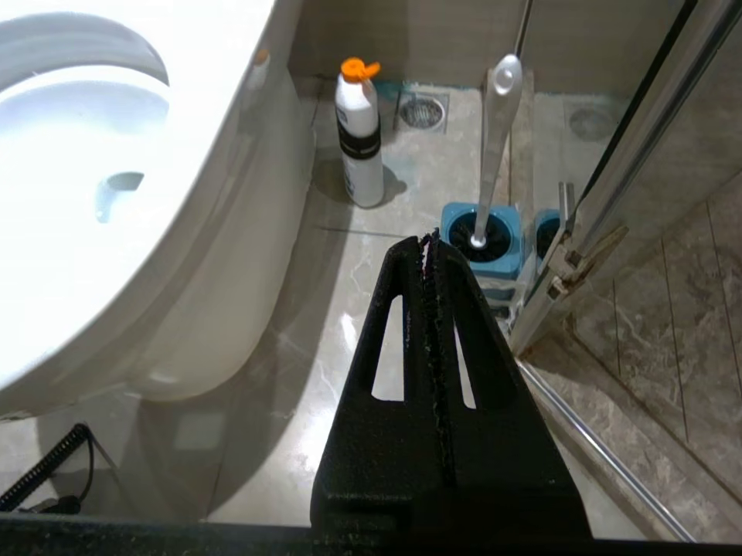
To pick up the white bottle, how wide is it across? In m, please.
Answer:
0.060 m
